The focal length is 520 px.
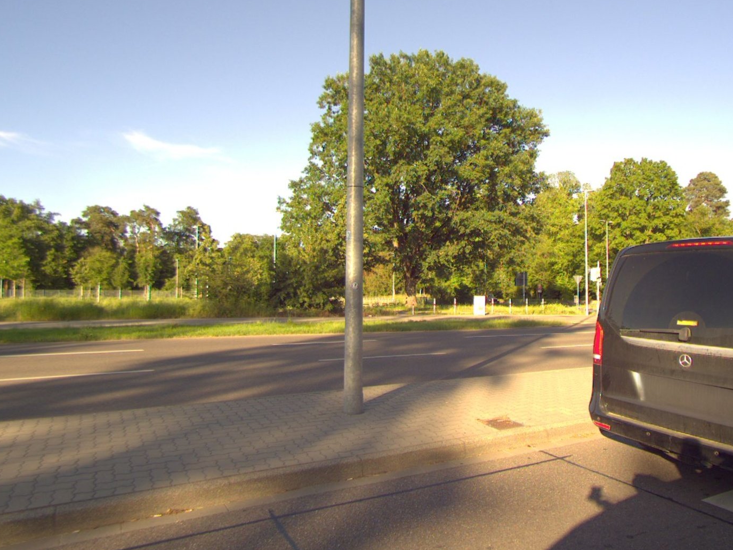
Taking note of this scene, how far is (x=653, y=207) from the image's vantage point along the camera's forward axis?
71981 mm

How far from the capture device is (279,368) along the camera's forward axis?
8.77 m

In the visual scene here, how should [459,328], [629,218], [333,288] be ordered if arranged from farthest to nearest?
[629,218] → [333,288] → [459,328]

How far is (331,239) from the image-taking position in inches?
1082

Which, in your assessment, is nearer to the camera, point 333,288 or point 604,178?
point 333,288

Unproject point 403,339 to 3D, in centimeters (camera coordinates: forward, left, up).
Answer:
(1383, -99, -163)

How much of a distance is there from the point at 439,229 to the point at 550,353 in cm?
4023

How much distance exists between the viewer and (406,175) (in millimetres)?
35867

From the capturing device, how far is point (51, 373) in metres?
8.28

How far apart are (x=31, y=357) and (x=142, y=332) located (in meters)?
5.36

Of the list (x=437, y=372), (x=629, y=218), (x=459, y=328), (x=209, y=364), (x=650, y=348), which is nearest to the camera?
(x=650, y=348)

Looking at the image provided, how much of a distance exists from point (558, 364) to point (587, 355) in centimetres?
450

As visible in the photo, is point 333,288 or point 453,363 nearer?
point 453,363

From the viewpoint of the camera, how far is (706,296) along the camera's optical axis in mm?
3384

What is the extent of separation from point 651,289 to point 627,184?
79897 mm

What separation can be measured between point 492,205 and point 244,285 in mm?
20968

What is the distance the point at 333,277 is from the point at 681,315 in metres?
25.2

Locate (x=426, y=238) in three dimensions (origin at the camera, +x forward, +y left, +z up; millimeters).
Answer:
(47070, -5409, 3120)

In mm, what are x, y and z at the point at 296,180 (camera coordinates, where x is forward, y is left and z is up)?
(46019, 5958, 7849)

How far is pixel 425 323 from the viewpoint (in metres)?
20.1

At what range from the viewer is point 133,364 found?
9384 millimetres

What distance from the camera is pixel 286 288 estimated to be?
90.5ft
